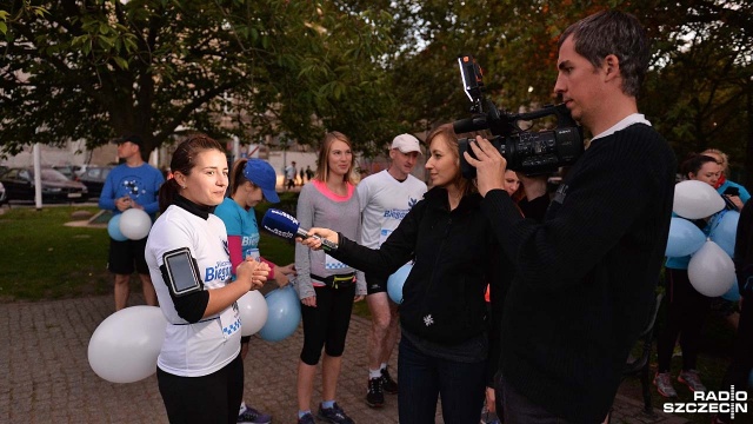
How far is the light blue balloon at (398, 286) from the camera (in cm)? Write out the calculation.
Endpoints: (410, 262), (397, 304)
Physical span ~ 36.1 cm
Span in pixels = sqrt((410 - 397)**2 + (304 - 262)**2) = 44 px
Focal length ~ 530 px
Depth = focal length * physical span / span in pixels = 530 * 36.1 / 44 = 434.8 cm
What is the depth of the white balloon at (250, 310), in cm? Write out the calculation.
Endpoints: (249, 291), (255, 333)
Physical span ~ 27.7 cm
Span in pixels = sqrt((255 - 249)**2 + (333 - 291)**2) = 42 px
Depth = focal length * physical span / span in pixels = 530 * 27.7 / 42 = 349.5 cm
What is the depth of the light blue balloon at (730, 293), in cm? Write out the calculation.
Endpoints: (737, 279), (721, 297)
Physical span ~ 20.4 cm
Span in pixels = sqrt((737 - 721)**2 + (297 - 279)**2) = 24 px
Depth = focal length * physical span / span in pixels = 530 * 20.4 / 24 = 450.5 cm
